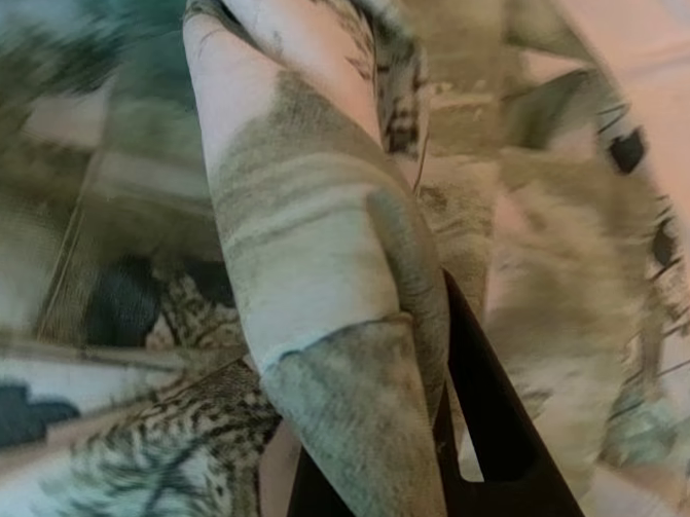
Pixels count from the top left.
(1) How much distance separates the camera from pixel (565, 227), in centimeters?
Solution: 23.8 cm
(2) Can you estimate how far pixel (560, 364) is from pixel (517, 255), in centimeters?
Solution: 4.1 cm
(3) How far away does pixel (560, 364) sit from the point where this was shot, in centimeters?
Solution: 22.8 cm
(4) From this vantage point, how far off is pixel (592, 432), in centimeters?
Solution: 23.1 cm
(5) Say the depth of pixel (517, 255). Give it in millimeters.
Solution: 226 mm
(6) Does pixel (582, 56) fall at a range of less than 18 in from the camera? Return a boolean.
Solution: true
